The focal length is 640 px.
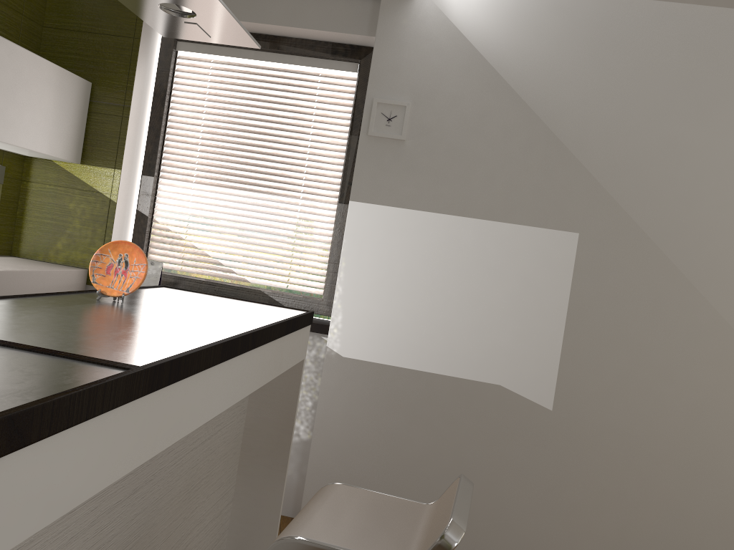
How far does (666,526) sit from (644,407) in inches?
22.0

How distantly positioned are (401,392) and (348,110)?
4.96ft

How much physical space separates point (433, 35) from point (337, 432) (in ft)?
6.48

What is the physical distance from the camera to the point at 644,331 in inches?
115

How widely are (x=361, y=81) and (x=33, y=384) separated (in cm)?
272

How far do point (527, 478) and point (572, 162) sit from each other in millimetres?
1501

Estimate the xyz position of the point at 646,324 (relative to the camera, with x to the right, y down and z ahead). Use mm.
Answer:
(1287, 226, 2931)

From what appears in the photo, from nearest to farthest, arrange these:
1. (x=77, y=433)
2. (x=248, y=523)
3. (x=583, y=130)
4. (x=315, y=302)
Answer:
(x=77, y=433) < (x=248, y=523) < (x=583, y=130) < (x=315, y=302)

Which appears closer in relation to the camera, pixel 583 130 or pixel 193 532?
pixel 193 532

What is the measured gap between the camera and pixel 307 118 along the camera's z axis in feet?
11.3

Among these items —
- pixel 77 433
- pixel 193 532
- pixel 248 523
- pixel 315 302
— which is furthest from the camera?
pixel 315 302

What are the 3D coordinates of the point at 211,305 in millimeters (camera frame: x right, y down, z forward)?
(-558, 110, 2287)

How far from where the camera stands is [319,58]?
3.42m

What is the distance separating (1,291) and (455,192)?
207 centimetres

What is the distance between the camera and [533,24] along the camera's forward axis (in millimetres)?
2975

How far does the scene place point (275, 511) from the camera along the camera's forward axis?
2.61 metres

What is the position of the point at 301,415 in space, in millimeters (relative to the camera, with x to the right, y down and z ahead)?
(-336, 718, 3255)

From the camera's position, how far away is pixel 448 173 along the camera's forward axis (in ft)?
9.95

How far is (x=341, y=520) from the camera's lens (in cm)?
157

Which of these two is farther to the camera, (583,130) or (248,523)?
(583,130)

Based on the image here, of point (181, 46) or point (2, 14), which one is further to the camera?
point (181, 46)

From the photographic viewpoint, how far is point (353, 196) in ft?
10.1

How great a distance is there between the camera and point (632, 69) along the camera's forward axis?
9.59 feet
